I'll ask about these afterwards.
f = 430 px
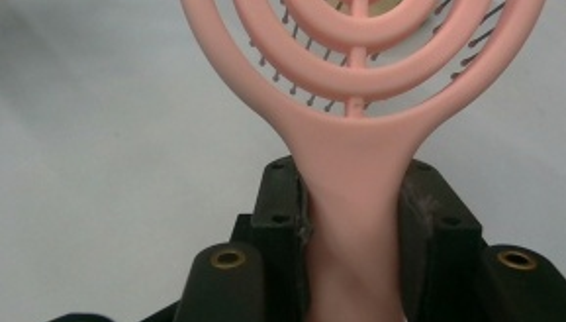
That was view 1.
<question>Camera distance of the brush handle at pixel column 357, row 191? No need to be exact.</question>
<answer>approx. 8 centimeters</answer>
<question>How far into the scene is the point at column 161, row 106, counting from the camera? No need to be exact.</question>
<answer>approx. 27 centimeters</answer>
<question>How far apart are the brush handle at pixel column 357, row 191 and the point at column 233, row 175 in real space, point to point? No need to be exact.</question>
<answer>approx. 16 centimeters</answer>
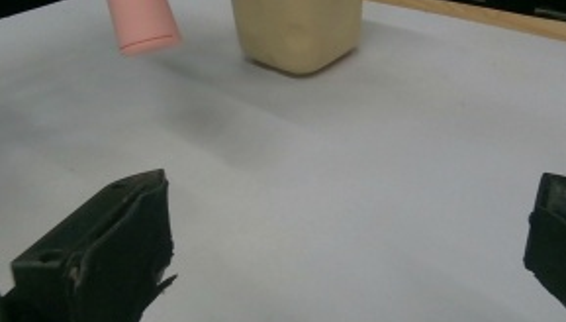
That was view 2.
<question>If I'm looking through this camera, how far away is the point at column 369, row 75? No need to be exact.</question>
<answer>approx. 33 centimeters</answer>
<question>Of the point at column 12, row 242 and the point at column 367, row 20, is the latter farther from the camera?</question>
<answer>yes</answer>
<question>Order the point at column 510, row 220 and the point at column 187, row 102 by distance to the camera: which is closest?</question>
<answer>the point at column 510, row 220</answer>
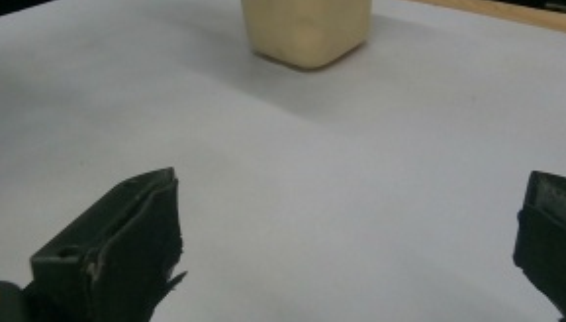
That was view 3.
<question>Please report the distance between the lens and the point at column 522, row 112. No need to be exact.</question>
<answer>approx. 26 centimeters</answer>
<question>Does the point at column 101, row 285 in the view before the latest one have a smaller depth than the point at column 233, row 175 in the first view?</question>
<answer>yes</answer>
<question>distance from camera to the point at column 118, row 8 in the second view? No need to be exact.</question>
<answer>approx. 21 centimeters</answer>
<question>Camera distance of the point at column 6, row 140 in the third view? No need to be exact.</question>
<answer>approx. 30 centimeters</answer>
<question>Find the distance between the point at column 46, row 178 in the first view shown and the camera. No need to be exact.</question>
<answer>approx. 24 centimeters</answer>
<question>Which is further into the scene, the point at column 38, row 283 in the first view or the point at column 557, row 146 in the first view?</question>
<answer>the point at column 557, row 146 in the first view</answer>
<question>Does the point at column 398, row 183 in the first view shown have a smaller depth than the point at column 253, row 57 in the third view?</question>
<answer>yes</answer>
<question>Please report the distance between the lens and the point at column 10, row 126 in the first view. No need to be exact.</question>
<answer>approx. 26 centimeters</answer>
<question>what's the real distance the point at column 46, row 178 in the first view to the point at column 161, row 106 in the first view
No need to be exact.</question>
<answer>approx. 8 centimeters</answer>
